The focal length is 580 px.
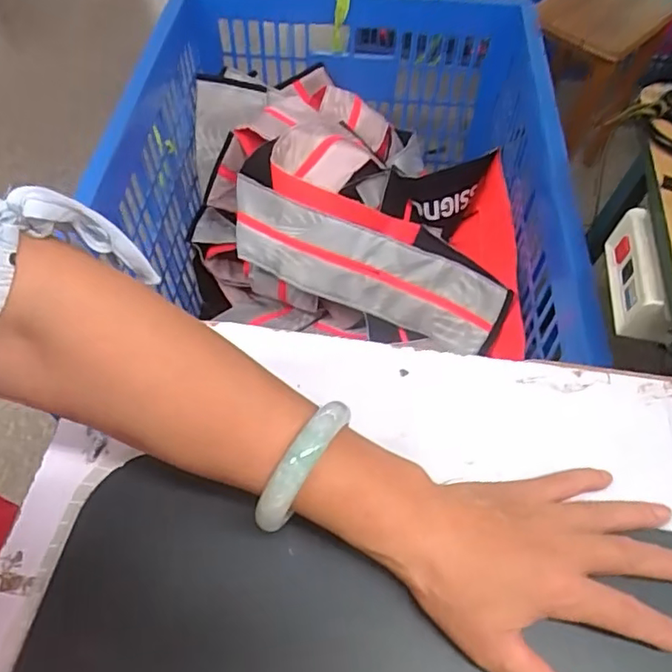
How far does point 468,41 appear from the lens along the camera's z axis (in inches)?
43.03

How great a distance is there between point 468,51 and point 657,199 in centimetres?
74.0

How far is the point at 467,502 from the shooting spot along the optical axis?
31.3 centimetres

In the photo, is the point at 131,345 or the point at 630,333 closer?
the point at 131,345

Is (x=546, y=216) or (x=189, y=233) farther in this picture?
(x=189, y=233)

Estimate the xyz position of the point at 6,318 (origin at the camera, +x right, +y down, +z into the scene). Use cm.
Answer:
(-13.5, -0.7, 23.9)

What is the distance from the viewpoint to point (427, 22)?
1038 millimetres

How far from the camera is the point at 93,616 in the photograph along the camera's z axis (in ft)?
0.991

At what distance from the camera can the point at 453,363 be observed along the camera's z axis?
1.321 feet

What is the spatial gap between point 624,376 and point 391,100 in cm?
93.4

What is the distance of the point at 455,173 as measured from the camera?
98.8 centimetres

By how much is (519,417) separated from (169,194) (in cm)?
75.3

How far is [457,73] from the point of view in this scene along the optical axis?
45.28 inches

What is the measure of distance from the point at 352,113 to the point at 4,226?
35.15 inches

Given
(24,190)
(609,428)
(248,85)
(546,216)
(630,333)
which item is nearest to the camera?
(24,190)

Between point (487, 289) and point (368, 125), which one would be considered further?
point (368, 125)

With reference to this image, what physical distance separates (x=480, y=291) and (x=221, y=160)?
0.497 meters

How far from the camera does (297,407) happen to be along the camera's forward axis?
0.293 meters

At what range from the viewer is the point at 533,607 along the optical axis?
28.8 centimetres

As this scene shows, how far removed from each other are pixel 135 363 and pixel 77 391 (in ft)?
0.102

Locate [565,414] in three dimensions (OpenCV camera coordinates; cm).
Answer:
(15.1, 5.1, 38.3)

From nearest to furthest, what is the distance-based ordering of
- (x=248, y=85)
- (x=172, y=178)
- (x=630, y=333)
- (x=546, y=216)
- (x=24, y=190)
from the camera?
1. (x=24, y=190)
2. (x=630, y=333)
3. (x=546, y=216)
4. (x=172, y=178)
5. (x=248, y=85)

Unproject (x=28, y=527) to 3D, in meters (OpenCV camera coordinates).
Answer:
(-0.176, 0.109, 0.333)
